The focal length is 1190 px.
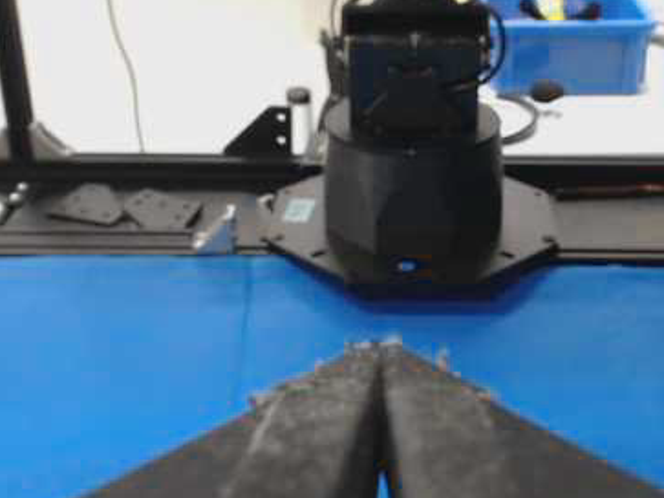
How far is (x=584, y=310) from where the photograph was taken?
77.6 centimetres

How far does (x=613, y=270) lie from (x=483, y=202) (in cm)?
10.6

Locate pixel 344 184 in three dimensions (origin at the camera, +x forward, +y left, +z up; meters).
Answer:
(0.813, -0.009, 0.044)

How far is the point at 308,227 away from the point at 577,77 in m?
0.893

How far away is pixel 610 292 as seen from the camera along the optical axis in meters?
0.799

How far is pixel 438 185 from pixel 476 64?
0.082 metres

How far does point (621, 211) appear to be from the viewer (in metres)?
0.920

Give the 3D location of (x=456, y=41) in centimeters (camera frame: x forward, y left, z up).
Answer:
(76.1, -7.9, 13.1)

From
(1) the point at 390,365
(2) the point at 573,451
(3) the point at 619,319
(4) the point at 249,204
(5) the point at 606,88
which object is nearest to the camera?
(2) the point at 573,451

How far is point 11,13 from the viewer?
978mm

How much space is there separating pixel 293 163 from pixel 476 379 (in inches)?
12.78

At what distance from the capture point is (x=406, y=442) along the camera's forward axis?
11.2cm

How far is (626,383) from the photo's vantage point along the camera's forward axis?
698 mm

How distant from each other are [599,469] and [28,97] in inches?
37.96

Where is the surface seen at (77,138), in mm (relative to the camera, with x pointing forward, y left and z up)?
(1095, 229, 99)

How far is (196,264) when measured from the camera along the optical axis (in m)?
0.833

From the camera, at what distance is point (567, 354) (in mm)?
726

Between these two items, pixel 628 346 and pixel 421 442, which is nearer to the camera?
pixel 421 442

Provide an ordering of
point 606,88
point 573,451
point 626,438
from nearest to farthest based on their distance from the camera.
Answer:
point 573,451
point 626,438
point 606,88

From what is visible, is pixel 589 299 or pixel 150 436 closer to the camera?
pixel 150 436

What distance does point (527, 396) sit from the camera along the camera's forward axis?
0.684m

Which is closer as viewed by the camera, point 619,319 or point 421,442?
point 421,442

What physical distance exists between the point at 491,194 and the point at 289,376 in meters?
0.208
